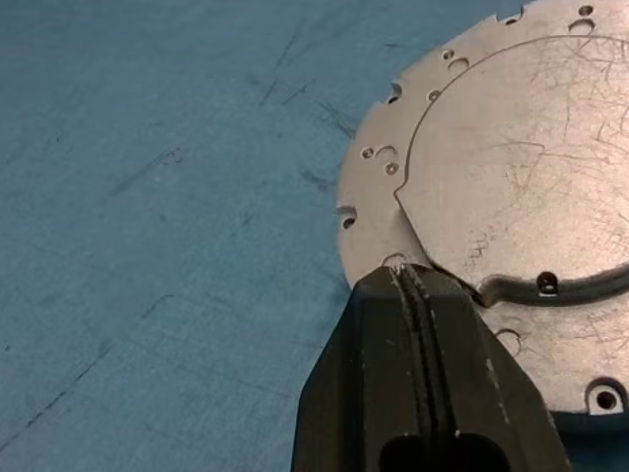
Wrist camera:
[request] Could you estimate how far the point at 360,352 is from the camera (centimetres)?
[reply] 7.1 centimetres.
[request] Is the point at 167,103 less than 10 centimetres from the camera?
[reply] No.
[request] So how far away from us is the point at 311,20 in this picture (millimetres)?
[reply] 261 millimetres.
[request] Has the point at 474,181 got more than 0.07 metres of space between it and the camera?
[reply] Yes.
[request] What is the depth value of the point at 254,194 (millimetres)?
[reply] 179 millimetres.
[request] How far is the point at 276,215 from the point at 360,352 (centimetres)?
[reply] 10.4 centimetres.
